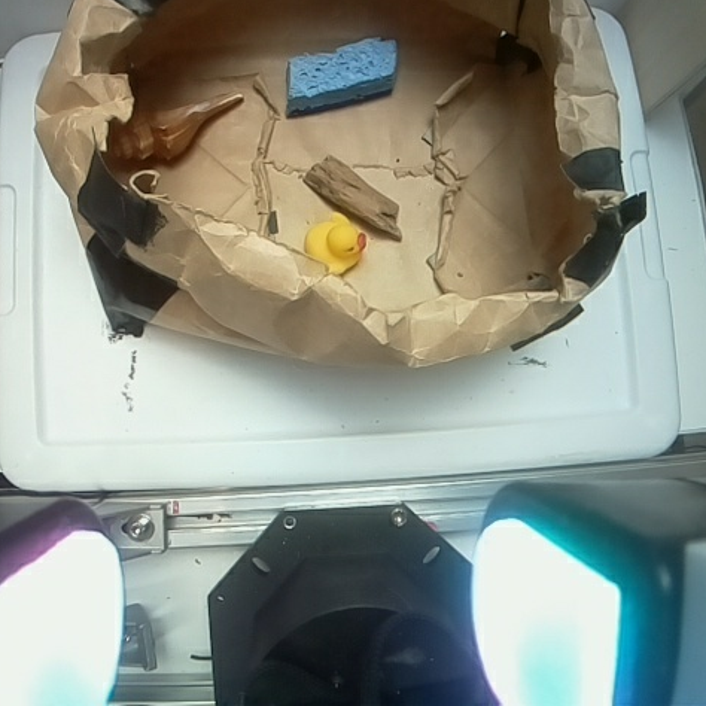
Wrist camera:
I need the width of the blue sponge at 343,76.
3.2 centimetres
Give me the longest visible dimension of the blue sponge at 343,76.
6.6 centimetres
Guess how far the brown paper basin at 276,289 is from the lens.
18.4 centimetres
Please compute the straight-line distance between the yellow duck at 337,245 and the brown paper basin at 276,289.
10.3 centimetres
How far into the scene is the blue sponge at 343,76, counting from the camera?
28.4 centimetres
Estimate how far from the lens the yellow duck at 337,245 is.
27.5 centimetres
